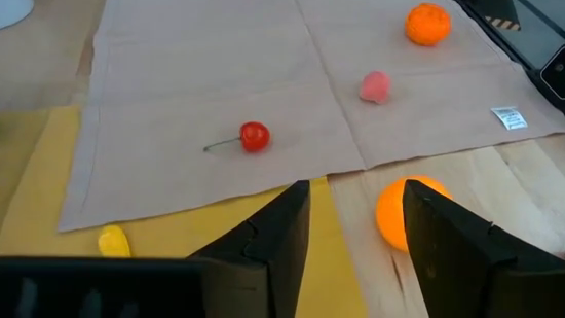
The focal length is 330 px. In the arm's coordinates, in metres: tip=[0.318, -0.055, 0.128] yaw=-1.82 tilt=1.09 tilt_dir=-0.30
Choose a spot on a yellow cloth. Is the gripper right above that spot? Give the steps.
Yellow cloth: pixel (168, 236)
Spot straight below the gripper: (322, 309)
Gap right in the image ≈ -0.108 m
Gap up in the image ≈ 0.043 m
Image right, in the arm's axes = (cos(yaw), sin(yaw)) = (cos(-1.82), sin(-1.82)) = (-0.247, -0.969)
Image up, in the arm's axes = (-sin(yaw), cos(yaw)) = (0.969, -0.247)
Move = gap right * image right + gap up * image up = -0.108 * (-0.247, -0.969) + 0.043 * (0.969, -0.247) = (0.068, 0.094) m
New position = tip + move = (0.318, -0.055) + (0.068, 0.094) = (0.386, 0.039) m
Length of the move = sqrt(0.068^2 + 0.094^2) = 0.116 m
Lined up (within 0.02 m)? 0.116 >= 0.02, so no
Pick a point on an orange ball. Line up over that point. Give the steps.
Orange ball: pixel (428, 19)
Spot straight below the gripper: (322, 309)
Gap right in the image ≈ 0.118 m
Gap up in the image ≈ 0.297 m
Image right, in the arm's axes = (cos(yaw), sin(yaw)) = (cos(-1.82), sin(-1.82)) = (-0.247, -0.969)
Image up, in the arm's axes = (-sin(yaw), cos(yaw)) = (0.969, -0.247)
Move = gap right * image right + gap up * image up = 0.118 * (-0.247, -0.969) + 0.297 * (0.969, -0.247) = (0.259, -0.188) m
New position = tip + move = (0.318, -0.055) + (0.259, -0.188) = (0.577, -0.243) m
Length of the move = sqrt(0.259^2 + (-0.188)^2) = 0.320 m
Lined up to begin with (within 0.02 m)? 0.320 >= 0.02, so no
